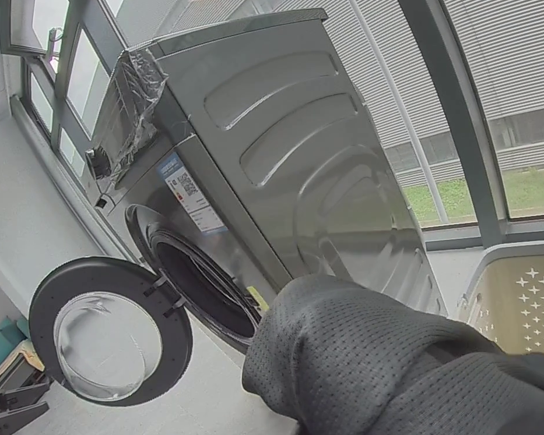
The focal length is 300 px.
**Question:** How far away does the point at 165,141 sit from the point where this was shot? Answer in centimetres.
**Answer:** 33.8 cm

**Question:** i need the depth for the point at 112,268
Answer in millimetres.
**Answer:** 724 mm

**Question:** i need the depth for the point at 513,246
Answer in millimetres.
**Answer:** 381 mm

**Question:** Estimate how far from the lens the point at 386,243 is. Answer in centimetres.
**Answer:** 55.0 cm

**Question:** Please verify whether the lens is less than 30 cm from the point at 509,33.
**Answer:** No

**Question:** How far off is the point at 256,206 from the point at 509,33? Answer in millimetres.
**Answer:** 802 mm

